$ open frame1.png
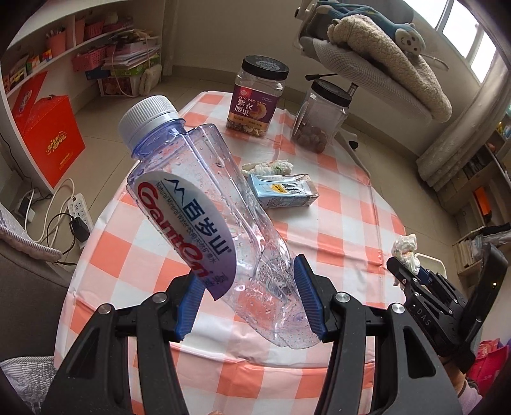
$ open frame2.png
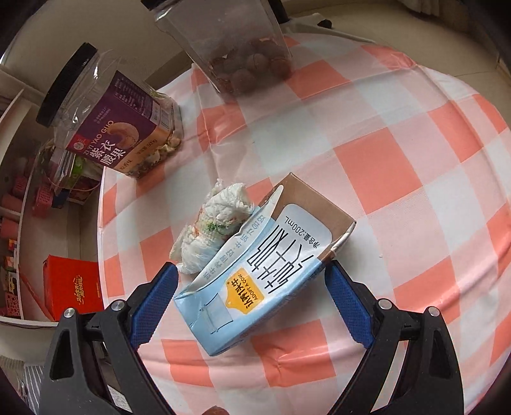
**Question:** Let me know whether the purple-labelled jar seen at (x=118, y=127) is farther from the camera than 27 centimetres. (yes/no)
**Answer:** No.

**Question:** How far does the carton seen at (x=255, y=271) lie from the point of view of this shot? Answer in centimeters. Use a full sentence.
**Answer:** The range from the camera to the carton seen at (x=255, y=271) is 11.1 centimetres.

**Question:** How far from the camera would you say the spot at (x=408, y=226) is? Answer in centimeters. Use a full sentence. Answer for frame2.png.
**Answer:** The distance from the camera to the spot at (x=408, y=226) is 10.5 centimetres.

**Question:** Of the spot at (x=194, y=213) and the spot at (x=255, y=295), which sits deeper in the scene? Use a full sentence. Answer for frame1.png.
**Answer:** Of the spot at (x=194, y=213) and the spot at (x=255, y=295), the more distant from the viewpoint is the spot at (x=255, y=295).

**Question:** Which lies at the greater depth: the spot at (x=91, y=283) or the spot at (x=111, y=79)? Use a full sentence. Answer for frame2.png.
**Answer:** Of the spot at (x=91, y=283) and the spot at (x=111, y=79), the one with the larger depth is the spot at (x=91, y=283).

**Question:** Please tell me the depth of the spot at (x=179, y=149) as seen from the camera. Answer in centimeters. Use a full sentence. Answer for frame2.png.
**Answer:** The estimated depth of the spot at (x=179, y=149) from the camera is 20.5 centimetres.

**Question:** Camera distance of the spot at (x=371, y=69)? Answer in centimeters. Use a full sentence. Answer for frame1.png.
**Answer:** The spot at (x=371, y=69) has a depth from the camera of 32.8 centimetres.

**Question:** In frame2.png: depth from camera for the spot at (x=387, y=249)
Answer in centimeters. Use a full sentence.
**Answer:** Measured from the camera, the spot at (x=387, y=249) is 10.8 centimetres away.

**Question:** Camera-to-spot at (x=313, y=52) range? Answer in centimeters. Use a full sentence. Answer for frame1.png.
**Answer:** The scene depth at the spot at (x=313, y=52) is 45.0 centimetres.

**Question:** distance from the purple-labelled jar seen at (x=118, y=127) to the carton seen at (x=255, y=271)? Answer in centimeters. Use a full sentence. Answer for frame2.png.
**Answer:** From the purple-labelled jar seen at (x=118, y=127) to the carton seen at (x=255, y=271) it is 17.4 centimetres.

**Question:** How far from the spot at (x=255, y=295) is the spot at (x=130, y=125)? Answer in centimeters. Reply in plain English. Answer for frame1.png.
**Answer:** Straight-line distance, the spot at (x=130, y=125) to the spot at (x=255, y=295): 10.8 centimetres.

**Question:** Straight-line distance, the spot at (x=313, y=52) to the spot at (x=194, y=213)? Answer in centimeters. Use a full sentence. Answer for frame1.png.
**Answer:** Taking depth into account, the spot at (x=313, y=52) and the spot at (x=194, y=213) are 66.8 centimetres apart.

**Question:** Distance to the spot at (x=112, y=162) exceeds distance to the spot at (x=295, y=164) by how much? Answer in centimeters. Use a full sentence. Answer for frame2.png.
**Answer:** Compared with the spot at (x=295, y=164), the spot at (x=112, y=162) is farther from the lens by 3.1 centimetres.

